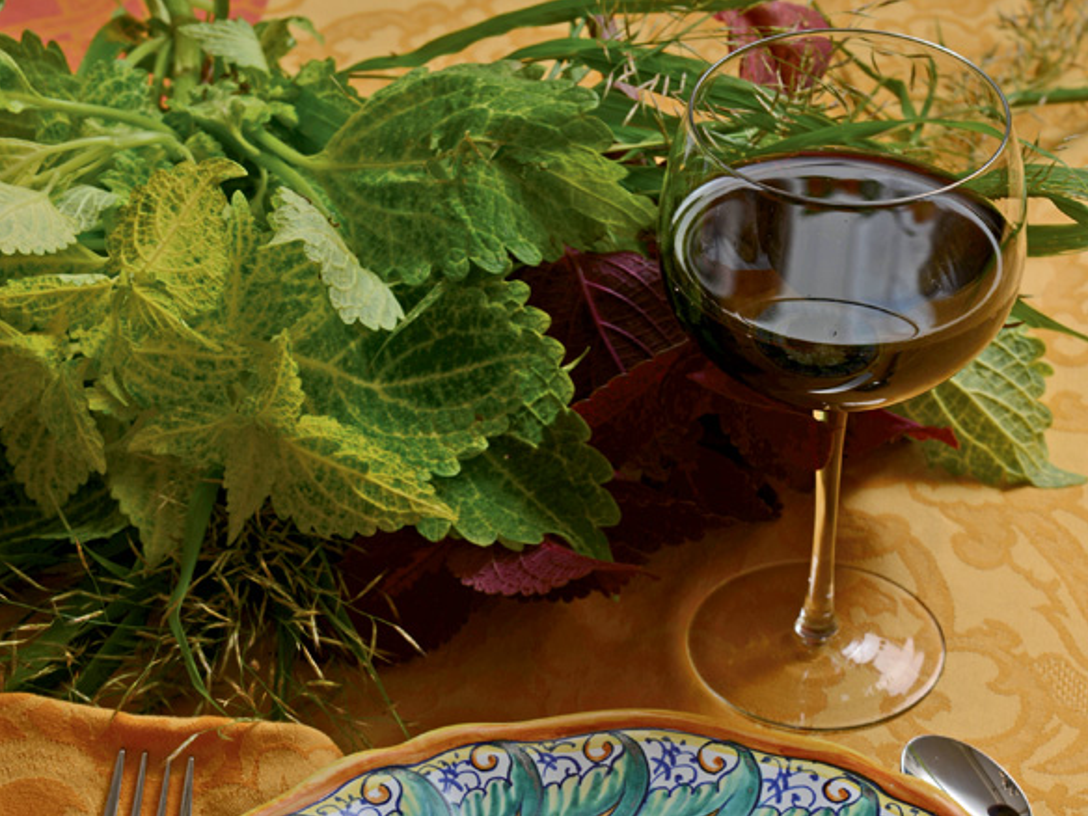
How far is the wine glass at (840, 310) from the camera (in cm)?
92.3
